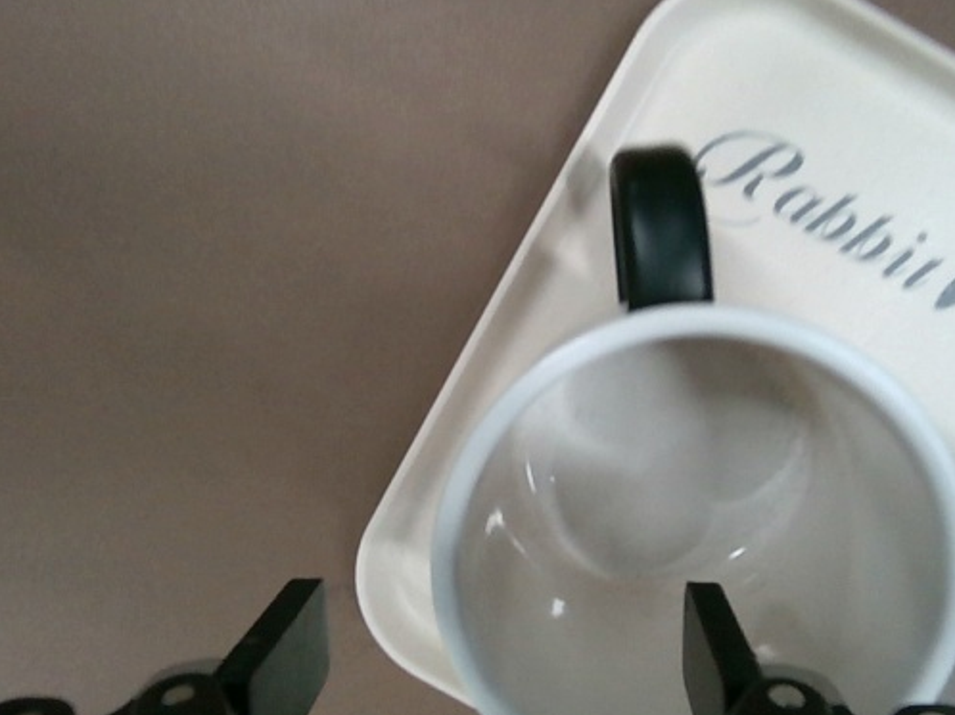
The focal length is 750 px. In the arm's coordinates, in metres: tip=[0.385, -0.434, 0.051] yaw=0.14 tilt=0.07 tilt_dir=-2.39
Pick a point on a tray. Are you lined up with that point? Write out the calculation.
Tray: at (900, 202)
Going straight down, the gripper lands at: (504, 634)
Offset right in the picture ≈ 0.105 m
Offset up in the picture ≈ 0.096 m
Picture right, in the arm's axes = (cos(yaw), sin(yaw)) = (cos(0.14), sin(0.14)) = (0.990, 0.140)
Picture up, in the arm's axes = (-sin(yaw), cos(yaw)) = (-0.140, 0.990)
Move = offset right × picture right + offset up × picture up = 0.105 × (0.990, 0.140) + 0.096 × (-0.140, 0.990) = (0.091, 0.110) m
New position = tip + move = (0.385, -0.434) + (0.091, 0.110) = (0.476, -0.324) m
Distance to move = √(0.091² + 0.110²) = 0.143 m
Lined up (within 0.02 m)? 0.143 ≥ 0.02, so no
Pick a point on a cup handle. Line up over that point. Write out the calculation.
Cup handle: at (662, 244)
Going straight down, the gripper lands at: (504, 634)
Offset right in the picture ≈ 0.033 m
Offset up in the picture ≈ 0.084 m
Picture right, in the arm's axes = (cos(yaw), sin(yaw)) = (cos(0.14), sin(0.14)) = (0.990, 0.140)
Picture up, in the arm's axes = (-sin(yaw), cos(yaw)) = (-0.140, 0.990)
Move = offset right × picture right + offset up × picture up = 0.033 × (0.990, 0.140) + 0.084 × (-0.140, 0.990) = (0.021, 0.088) m
New position = tip + move = (0.385, -0.434) + (0.021, 0.088) = (0.406, -0.346) m
Distance to move = √(0.021² + 0.088²) = 0.090 m
Lined up before the move (within 0.02 m)? 0.090 ≥ 0.02, so no
